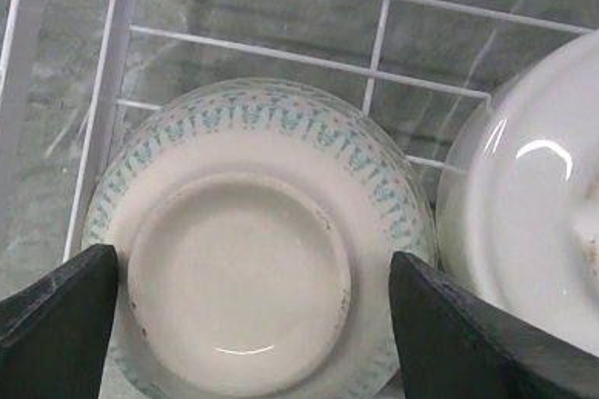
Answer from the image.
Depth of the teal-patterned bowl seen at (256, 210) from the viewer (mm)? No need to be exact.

136 millimetres.

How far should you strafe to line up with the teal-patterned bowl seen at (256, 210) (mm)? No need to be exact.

Left 2 millimetres.

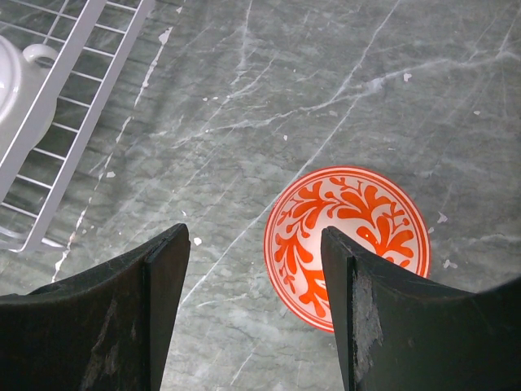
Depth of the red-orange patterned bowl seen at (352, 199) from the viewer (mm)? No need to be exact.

256 millimetres.

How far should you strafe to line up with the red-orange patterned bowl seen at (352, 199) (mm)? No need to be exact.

Right 71 millimetres.

